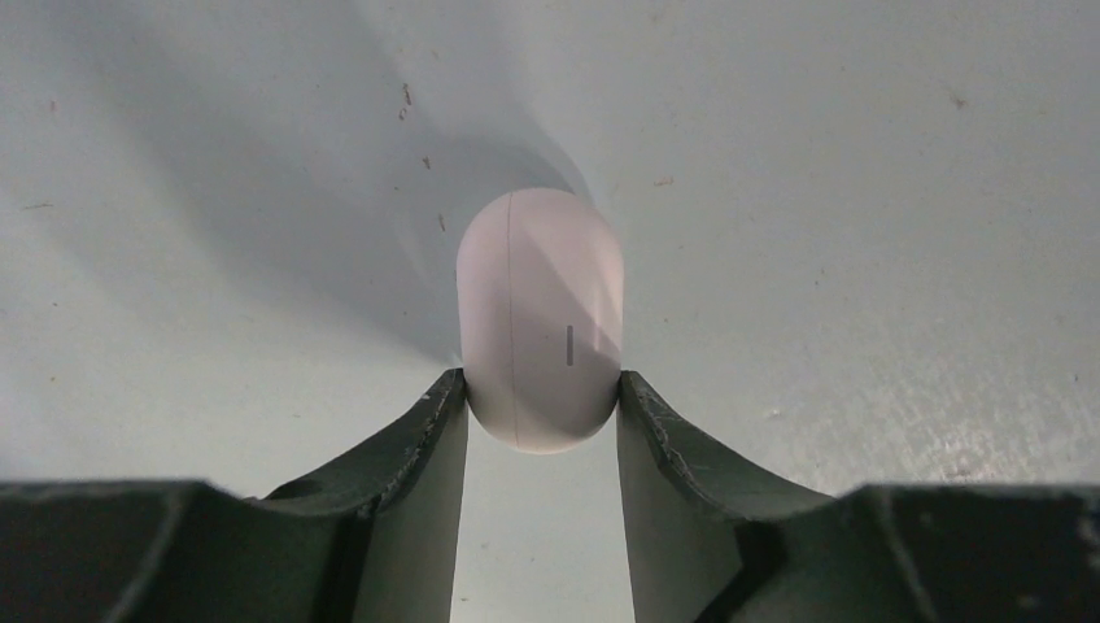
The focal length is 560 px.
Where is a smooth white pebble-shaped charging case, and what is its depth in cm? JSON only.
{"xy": [540, 252], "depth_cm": 12.3}
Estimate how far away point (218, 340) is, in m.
0.157
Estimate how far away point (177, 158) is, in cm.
14.0
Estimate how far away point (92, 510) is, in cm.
3.3
